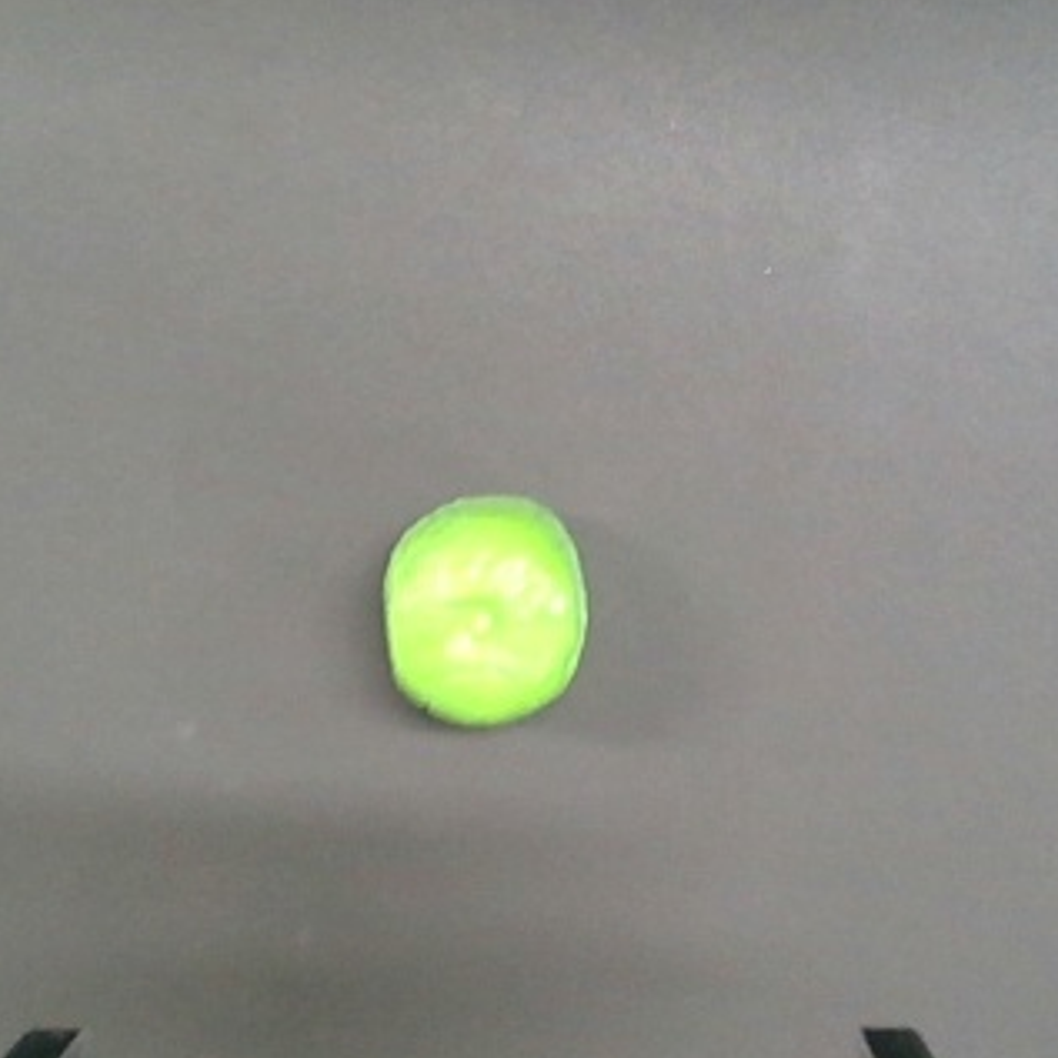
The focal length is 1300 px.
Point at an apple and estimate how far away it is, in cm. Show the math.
Location: (485, 615)
Edges: (476, 497), (495, 727)
Size in the image = √((495 − 476)² + (727 − 497)²) = 231 px
True size ≈ 7.2 cm
Distance = focal length × true size / size in the image = 1300 × 7.2 / 231 = 40.5 cm
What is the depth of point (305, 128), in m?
0.439
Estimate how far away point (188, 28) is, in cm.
43.5
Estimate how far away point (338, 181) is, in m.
0.441
